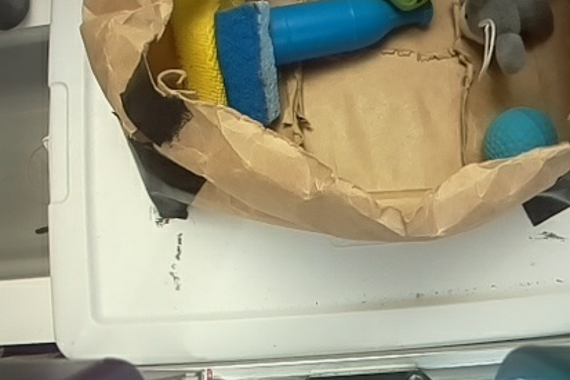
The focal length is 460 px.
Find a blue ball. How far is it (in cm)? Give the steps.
Location: (519, 130)
Edges: (484, 141), (550, 120)
Size in pixels = √((550 − 484)² + (141 − 120)²) = 69 px
True size ≈ 3.6 cm
Distance from the camera = focal length × true size / size in pixels = 460 × 3.6 / 69 = 24.0 cm
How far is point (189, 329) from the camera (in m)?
0.286
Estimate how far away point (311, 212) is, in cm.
17.4
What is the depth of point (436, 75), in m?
0.288
